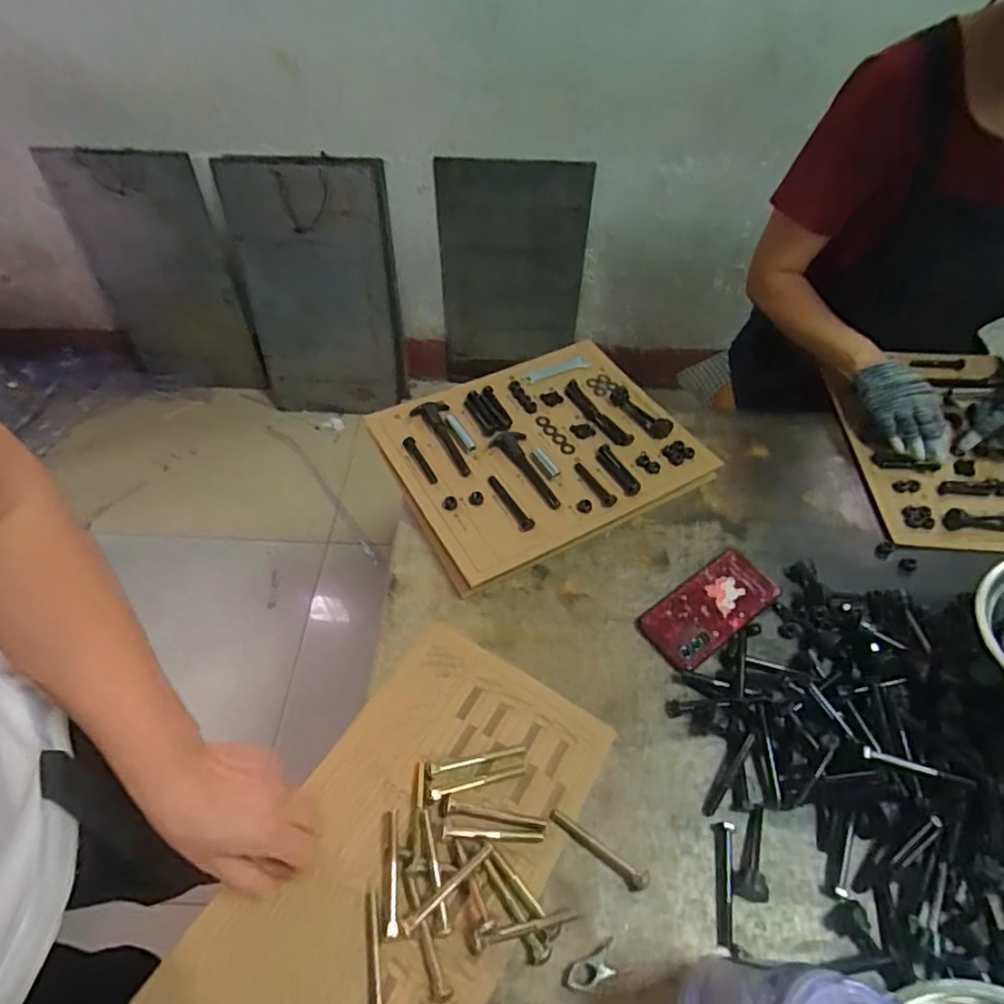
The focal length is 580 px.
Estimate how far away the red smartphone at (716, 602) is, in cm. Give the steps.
Opposite edges: (656, 652), (759, 570)
Actual span across the view ~ 15.2 cm
Span in pixels = sqrt((759 - 656)**2 + (652 - 570)**2) = 132 px
Depth = focal length * actual span / span in pixels = 580 * 15.2 / 132 = 66.8 cm
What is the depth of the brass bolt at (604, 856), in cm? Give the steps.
Opposite edges: (554, 809), (645, 889)
Actual span across the view ~ 10.9 cm
Span in pixels = sqrt((645 - 554)**2 + (889 - 809)**2) = 121 px
Depth = focal length * actual span / span in pixels = 580 * 10.9 / 121 = 52.2 cm
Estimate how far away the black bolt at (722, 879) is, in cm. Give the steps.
Opposite edges: (722, 820), (724, 949)
Actual span across the view ~ 11.3 cm
Span in pixels = sqrt((724 - 722)**2 + (949 - 820)**2) = 129 px
Depth = focal length * actual span / span in pixels = 580 * 11.3 / 129 = 50.8 cm
